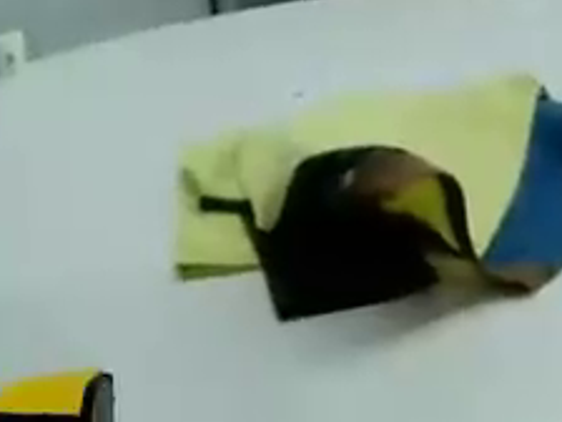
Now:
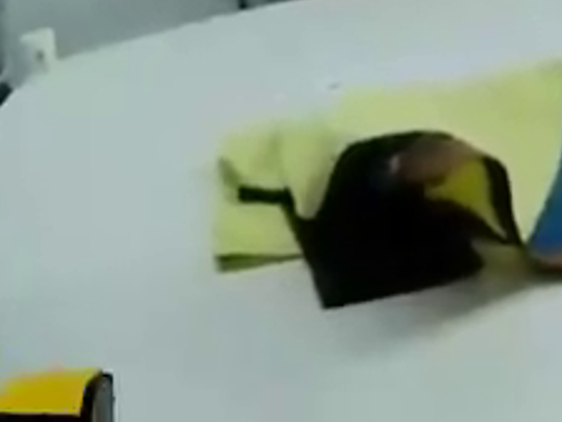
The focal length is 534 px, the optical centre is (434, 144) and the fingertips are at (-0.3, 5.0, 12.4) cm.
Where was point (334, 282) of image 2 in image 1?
[291, 294]
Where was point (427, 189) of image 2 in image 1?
[383, 203]
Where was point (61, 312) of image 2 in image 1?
[28, 317]
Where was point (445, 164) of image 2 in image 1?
[397, 179]
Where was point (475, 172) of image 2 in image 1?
[430, 186]
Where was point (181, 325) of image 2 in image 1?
[148, 332]
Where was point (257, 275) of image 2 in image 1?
[216, 284]
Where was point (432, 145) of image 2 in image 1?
[385, 160]
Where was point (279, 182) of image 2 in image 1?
[239, 193]
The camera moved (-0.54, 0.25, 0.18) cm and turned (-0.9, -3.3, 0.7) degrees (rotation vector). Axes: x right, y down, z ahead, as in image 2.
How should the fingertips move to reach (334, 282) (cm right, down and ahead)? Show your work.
Match in image 1: (291, 294)
Lens distortion: small
Without the rotation = (291, 294) rotated by (0.9, 3.3, -0.7) degrees = (326, 285)
Parallax in x = 326 − 334 = -8 px, too small to triangulate
Estimated depth ≈ 27.2 cm
Right of the camera ≈ -5.3 cm
Down from the camera ≈ 7.3 cm
From the fingertips = (right, down, depth) − fingertips = (-5.3, 7.3, 27.2) − (-0.3, 5.0, 12.4) = (-5.0, 2.3, 14.8) cm
Would the fingertips close on that exact spot? no
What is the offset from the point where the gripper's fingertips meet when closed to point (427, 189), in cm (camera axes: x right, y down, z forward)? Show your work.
Match in image 1: (383, 203)
Lens distortion: too large to triangulate
Estimated depth ≈ 23.1 cm
Right of the camera = (x − centre x) × depth / focal length = (427 − 434) × 23.1 / 534 = -0.3 cm
Down from the camera = (y − centre y) × depth / focal length = (189 − 144) × 23.1 / 534 = 1.9 cm
From the fingertips = (right, down, depth) − fingertips = (-0.3, 1.9, 23.1) − (-0.3, 5.0, 12.4) = (0.0, -3.1, 10.7) cm
Would the fingertips close on that exact spot? no
